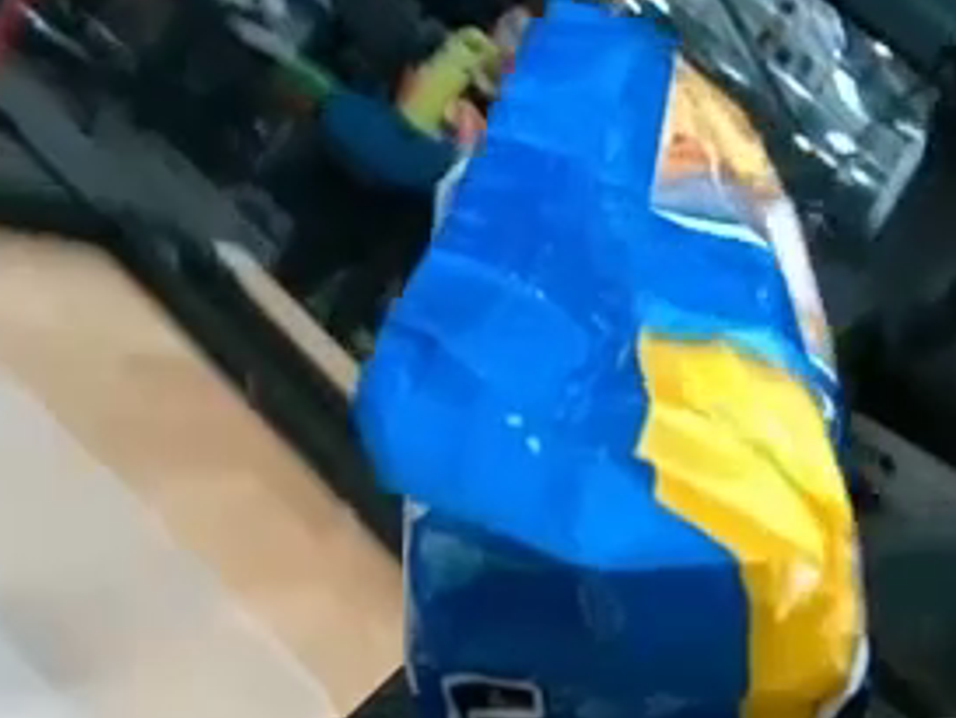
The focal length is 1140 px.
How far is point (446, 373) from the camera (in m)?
0.076
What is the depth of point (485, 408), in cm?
7.3
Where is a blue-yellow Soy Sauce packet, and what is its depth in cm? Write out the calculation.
Pixel: (600, 376)
Edge pixels: (406, 590), (852, 520)
Apparent size = √((852 − 406)² + (590 − 520)²) = 451 px
Physical size ≈ 2.9 cm
Distance = focal length × physical size ÷ apparent size = 1140 × 2.9 ÷ 451 = 7.3 cm
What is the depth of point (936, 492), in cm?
23.8
